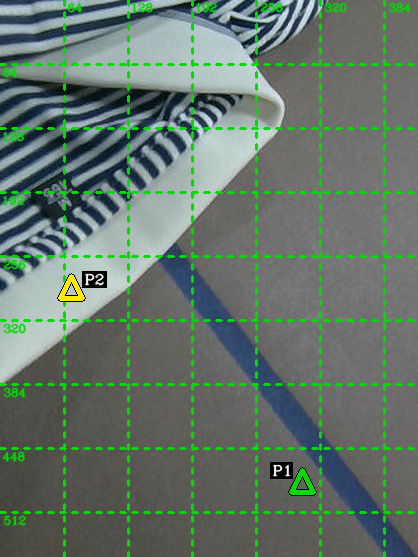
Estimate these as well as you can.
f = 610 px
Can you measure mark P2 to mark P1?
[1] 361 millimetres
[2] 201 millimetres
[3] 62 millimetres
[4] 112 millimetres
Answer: [4] 112 millimetres
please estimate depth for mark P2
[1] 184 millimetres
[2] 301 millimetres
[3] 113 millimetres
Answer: [1] 184 millimetres
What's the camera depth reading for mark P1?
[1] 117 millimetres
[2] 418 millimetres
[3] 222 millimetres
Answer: [3] 222 millimetres
